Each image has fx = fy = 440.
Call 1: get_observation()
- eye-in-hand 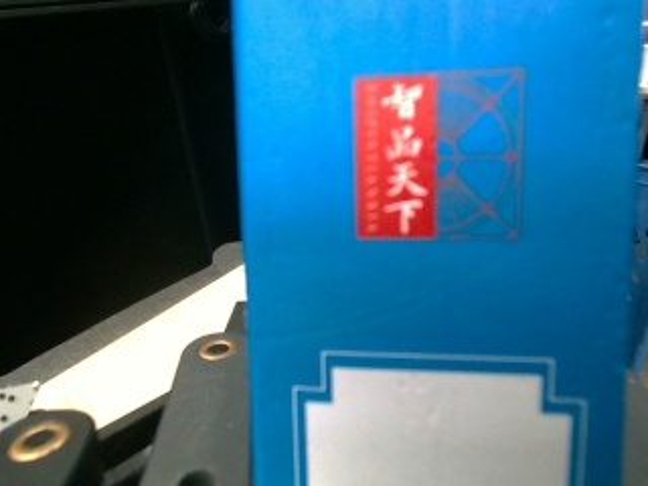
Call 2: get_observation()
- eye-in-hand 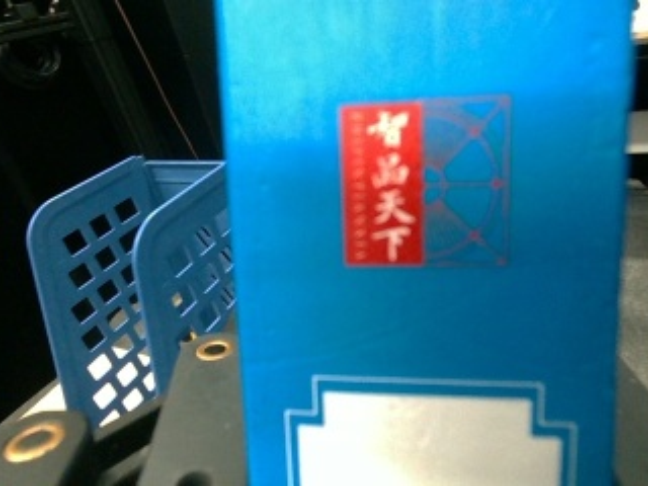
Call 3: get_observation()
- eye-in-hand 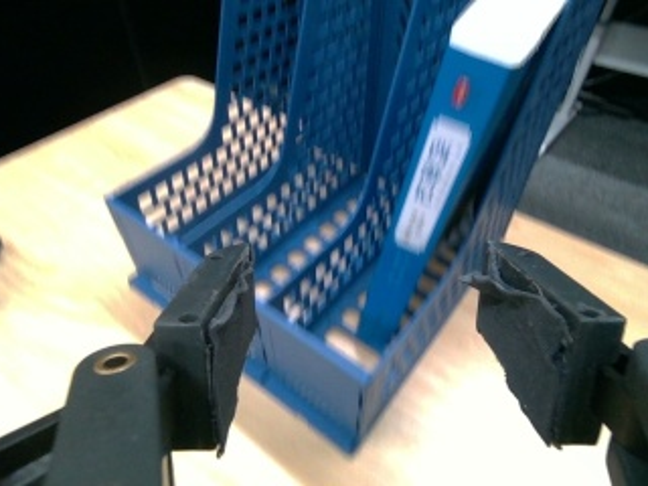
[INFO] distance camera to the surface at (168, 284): 36cm.
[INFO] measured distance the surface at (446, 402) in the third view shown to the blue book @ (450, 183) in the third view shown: 18cm.
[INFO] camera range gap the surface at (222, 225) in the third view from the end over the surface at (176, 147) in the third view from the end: 27cm.
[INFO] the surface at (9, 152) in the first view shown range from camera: 107cm.
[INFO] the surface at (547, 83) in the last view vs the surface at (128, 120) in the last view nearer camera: The surface at (547, 83) in the last view.
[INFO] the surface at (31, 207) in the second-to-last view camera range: 123cm.
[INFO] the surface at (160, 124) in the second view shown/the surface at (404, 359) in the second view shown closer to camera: The surface at (404, 359) in the second view shown.
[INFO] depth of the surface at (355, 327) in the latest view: 37cm.
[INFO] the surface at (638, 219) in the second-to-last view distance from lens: 169cm.
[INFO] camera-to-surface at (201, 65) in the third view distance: 169cm.
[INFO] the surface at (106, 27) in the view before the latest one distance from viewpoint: 122cm.
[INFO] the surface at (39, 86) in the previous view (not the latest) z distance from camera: 121cm.
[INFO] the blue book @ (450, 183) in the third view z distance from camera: 23cm.
